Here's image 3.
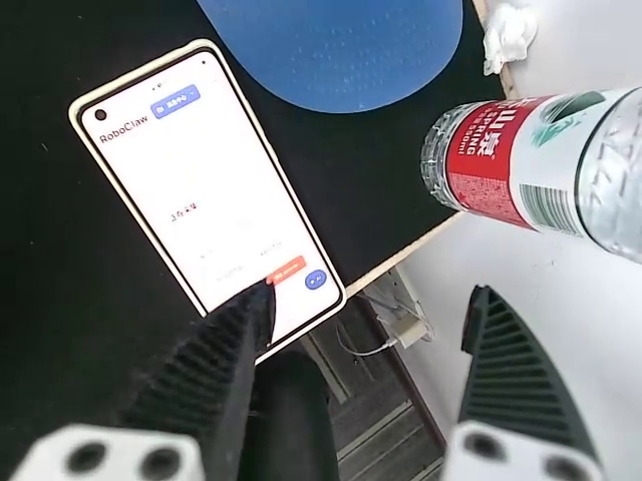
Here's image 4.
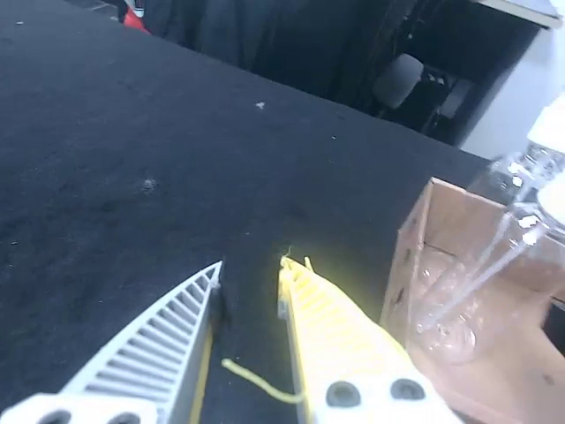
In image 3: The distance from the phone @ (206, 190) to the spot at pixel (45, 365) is 12.0 centimetres.
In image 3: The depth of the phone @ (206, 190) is 23.5 centimetres.
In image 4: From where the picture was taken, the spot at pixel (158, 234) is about 24.0 centimetres away.
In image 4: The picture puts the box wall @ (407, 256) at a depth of 23.5 centimetres.
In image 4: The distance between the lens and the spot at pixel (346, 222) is 28.8 centimetres.
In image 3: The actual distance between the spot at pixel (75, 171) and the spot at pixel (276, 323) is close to 13.0 centimetres.
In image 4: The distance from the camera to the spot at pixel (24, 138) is 27.4 centimetres.
